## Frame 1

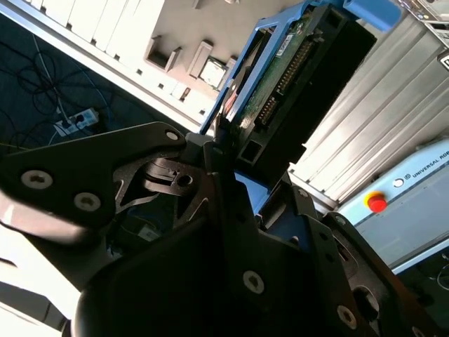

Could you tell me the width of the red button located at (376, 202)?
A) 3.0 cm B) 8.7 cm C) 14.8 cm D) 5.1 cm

A

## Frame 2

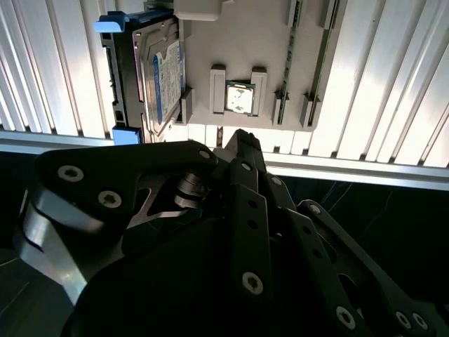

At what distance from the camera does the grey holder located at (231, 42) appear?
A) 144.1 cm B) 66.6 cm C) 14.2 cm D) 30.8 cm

D

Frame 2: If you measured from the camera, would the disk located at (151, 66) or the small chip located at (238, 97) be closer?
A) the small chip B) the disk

B

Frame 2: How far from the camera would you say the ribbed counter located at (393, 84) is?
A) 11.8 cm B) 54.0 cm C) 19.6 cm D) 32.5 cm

D

